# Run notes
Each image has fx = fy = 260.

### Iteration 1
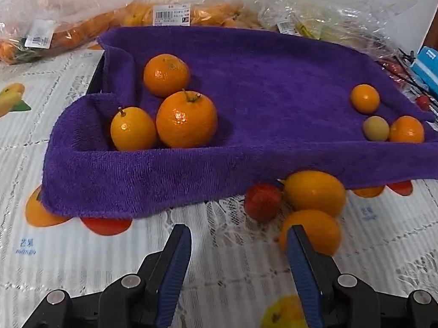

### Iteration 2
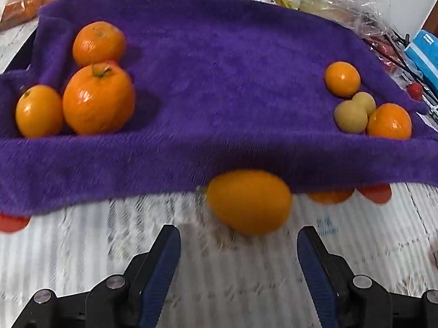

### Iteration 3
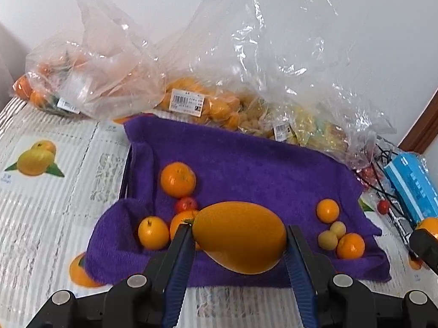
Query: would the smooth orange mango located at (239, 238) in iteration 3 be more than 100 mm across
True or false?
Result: False
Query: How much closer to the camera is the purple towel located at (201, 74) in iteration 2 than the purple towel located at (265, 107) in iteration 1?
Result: 44 mm
